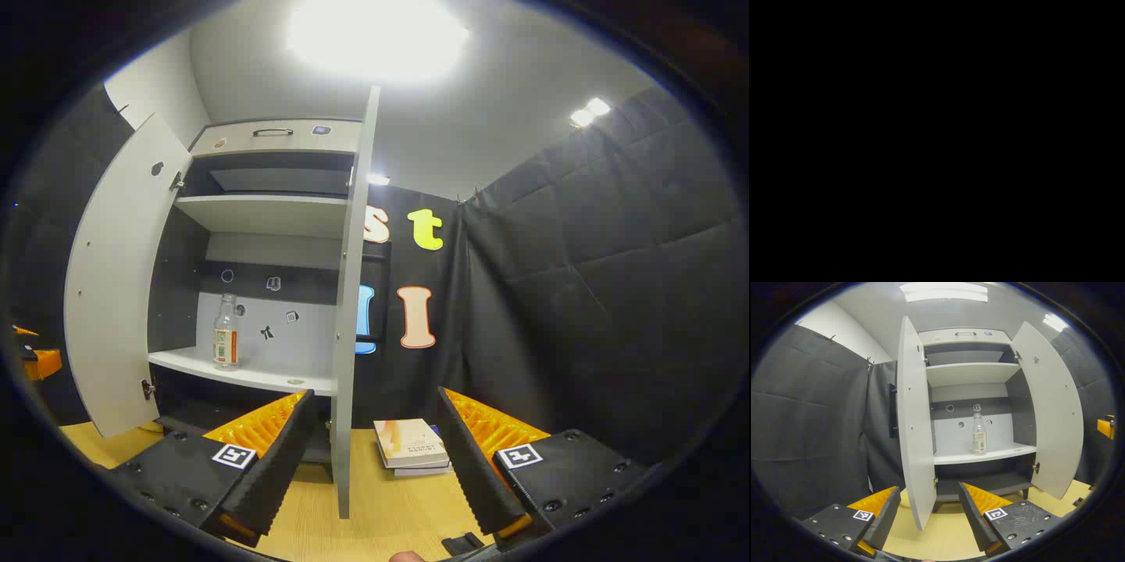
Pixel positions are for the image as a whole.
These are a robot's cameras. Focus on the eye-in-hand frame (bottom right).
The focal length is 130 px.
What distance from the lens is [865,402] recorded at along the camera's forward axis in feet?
3.419

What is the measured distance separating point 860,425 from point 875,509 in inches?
41.78

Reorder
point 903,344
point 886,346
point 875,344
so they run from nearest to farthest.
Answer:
1. point 903,344
2. point 875,344
3. point 886,346

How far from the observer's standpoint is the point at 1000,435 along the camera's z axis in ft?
2.399

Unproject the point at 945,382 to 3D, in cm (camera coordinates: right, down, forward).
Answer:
(5.0, -27.9, 73.1)

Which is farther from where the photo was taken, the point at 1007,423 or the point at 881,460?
the point at 881,460

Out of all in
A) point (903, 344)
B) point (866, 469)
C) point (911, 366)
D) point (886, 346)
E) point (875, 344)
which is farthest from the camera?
point (886, 346)

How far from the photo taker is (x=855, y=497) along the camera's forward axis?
0.652 metres

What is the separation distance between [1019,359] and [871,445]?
1.257 m

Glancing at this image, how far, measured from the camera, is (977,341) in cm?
49.9

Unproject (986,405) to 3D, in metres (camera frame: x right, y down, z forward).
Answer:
(0.313, -0.117, 0.752)

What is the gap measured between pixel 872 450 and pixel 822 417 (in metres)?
0.543

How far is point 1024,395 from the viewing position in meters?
0.521

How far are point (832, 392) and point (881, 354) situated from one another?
2.067m

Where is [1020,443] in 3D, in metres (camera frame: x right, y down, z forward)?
(0.498, 0.143, 0.621)

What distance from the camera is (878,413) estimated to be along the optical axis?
1013mm

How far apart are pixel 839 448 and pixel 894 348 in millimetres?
2714

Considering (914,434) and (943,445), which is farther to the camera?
(943,445)

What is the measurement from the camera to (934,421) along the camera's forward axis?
0.787 metres

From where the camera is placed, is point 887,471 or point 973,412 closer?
point 973,412

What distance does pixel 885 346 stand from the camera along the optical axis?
2.136 meters

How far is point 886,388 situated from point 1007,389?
103.1 centimetres

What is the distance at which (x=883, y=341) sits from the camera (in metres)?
1.956
